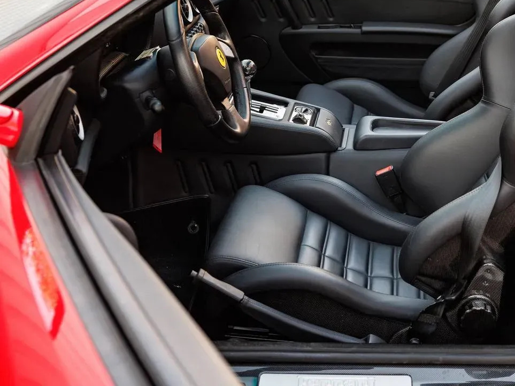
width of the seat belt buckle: 4 cm
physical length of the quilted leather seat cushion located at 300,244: 49 cm
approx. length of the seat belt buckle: 12 cm
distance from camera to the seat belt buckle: 221 cm
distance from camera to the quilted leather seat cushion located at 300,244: 203 cm
